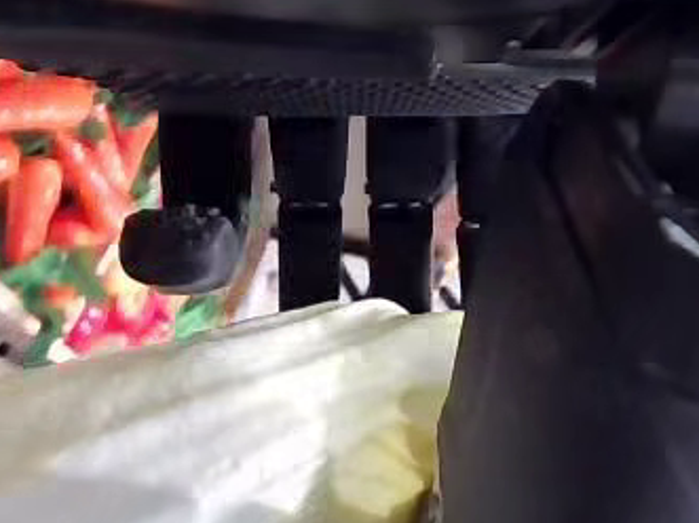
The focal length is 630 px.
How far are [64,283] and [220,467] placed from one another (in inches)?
23.52

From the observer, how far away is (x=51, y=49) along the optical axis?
0.060 m

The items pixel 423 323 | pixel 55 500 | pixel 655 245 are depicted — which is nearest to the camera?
pixel 655 245

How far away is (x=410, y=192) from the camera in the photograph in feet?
0.458

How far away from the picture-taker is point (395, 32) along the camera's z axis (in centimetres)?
5.6

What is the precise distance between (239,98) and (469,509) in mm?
64

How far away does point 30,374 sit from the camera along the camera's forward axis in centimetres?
9.8

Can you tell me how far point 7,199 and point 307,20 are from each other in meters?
0.580

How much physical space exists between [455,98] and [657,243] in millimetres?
50

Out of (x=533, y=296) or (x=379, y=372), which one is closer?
(x=533, y=296)

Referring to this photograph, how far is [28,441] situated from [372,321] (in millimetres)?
54

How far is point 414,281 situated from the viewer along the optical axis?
15.0 cm

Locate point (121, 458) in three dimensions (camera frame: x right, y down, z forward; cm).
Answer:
(-3.1, 2.7, 8.7)

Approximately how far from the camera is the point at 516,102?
3.64 inches

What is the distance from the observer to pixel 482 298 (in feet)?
0.205

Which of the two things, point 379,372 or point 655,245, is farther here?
point 379,372

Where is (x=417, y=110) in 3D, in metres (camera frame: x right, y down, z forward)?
(0.011, -0.024, 0.098)

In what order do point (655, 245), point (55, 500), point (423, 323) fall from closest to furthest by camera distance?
1. point (655, 245)
2. point (55, 500)
3. point (423, 323)

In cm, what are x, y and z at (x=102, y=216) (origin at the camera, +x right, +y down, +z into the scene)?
(-24.9, -4.6, 63.8)

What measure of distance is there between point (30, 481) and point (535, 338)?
69 mm

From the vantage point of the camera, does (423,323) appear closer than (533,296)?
No

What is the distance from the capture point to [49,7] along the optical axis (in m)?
0.055

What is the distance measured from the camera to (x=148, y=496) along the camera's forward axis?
0.283 ft
